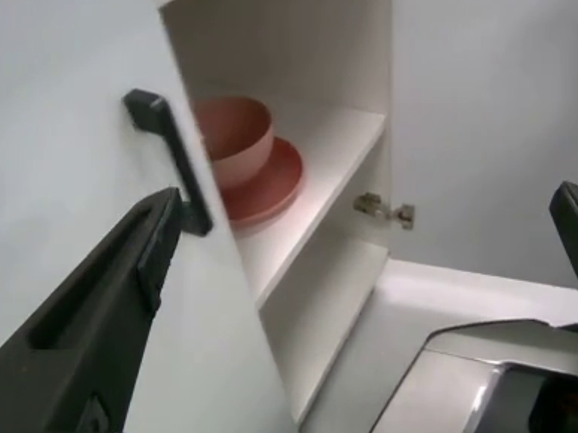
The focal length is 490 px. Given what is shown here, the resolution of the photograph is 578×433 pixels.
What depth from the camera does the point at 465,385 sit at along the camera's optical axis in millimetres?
559

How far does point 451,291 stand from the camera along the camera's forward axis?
0.918m

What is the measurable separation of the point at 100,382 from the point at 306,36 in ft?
2.058

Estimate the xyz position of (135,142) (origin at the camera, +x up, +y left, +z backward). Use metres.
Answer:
(0.041, 0.084, -0.280)

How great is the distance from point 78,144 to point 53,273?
6.6 centimetres

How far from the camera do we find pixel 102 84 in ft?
0.831

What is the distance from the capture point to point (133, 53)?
26.5cm

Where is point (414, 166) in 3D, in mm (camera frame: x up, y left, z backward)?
(74, -188, -711)

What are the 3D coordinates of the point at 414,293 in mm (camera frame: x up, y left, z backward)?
(-150, -245, -919)

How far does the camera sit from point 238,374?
0.442 m

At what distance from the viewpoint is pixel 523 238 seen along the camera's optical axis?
0.721m

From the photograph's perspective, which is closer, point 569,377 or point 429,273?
point 569,377

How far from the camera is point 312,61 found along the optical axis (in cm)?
67.1

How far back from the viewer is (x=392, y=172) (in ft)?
2.404

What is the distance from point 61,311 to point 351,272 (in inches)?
30.33

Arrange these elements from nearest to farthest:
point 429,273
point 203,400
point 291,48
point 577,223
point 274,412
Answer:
point 577,223 < point 203,400 < point 274,412 < point 291,48 < point 429,273

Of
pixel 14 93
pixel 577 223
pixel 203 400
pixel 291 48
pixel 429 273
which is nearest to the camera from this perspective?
pixel 577 223

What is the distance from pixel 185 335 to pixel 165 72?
184mm

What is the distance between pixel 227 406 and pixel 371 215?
1.465ft

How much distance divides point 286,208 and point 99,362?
1.576ft

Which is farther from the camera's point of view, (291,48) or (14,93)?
(291,48)

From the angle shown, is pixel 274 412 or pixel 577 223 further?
pixel 274 412

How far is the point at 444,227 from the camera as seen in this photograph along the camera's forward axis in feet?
2.508
